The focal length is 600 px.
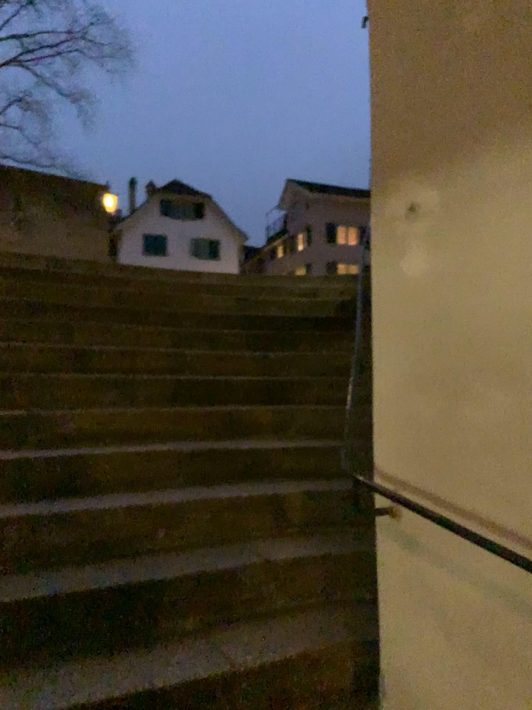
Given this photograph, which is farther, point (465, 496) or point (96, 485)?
point (96, 485)

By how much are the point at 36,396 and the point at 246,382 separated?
1.24 meters

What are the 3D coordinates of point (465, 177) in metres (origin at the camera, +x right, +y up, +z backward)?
(0.49, 0.41, -1.45)

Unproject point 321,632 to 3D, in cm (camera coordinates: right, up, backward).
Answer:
(19, -95, -199)

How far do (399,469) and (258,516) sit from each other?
105cm

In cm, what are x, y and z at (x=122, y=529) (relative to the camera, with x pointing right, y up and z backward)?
(-54, -69, -225)

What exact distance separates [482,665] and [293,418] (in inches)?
79.3

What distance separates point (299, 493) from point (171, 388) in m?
1.13

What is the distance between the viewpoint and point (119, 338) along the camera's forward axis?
3.98 meters

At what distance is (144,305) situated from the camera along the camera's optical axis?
461 centimetres

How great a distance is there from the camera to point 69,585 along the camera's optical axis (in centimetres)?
188

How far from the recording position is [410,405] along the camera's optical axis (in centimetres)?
159

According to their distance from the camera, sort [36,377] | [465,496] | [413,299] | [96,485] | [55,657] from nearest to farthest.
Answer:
[465,496] → [413,299] → [55,657] → [96,485] → [36,377]

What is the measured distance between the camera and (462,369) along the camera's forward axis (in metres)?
1.45

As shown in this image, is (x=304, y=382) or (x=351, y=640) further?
(x=304, y=382)

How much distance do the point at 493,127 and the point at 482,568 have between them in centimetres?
102

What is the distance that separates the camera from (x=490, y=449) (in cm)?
136

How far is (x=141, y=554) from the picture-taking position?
2.20 metres

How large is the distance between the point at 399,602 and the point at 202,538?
0.96m

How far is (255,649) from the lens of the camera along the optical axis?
6.06ft

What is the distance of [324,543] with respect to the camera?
7.68ft

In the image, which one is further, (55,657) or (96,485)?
(96,485)

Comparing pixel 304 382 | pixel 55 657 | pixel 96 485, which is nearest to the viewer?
pixel 55 657
